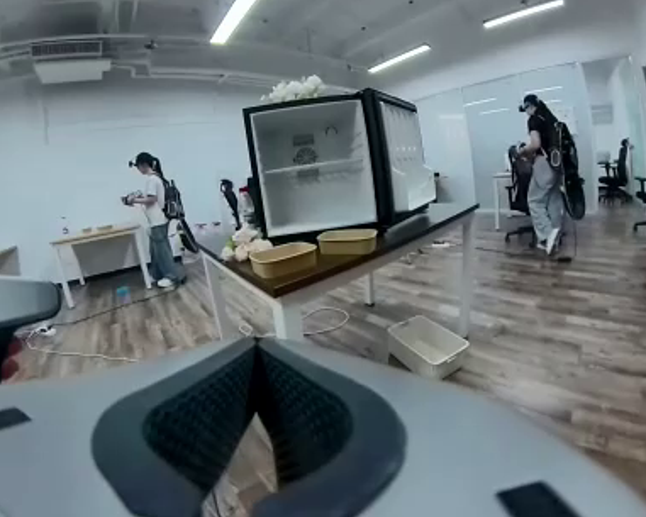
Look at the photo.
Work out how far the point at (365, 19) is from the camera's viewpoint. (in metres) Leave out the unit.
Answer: 3.392
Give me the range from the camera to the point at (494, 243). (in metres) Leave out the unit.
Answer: 2.994
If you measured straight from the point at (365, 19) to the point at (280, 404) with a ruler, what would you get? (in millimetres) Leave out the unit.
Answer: 5372
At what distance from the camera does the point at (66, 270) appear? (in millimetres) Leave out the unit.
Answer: 2457
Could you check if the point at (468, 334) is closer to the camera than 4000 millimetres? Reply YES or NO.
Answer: YES
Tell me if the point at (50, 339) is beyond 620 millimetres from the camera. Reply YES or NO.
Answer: YES
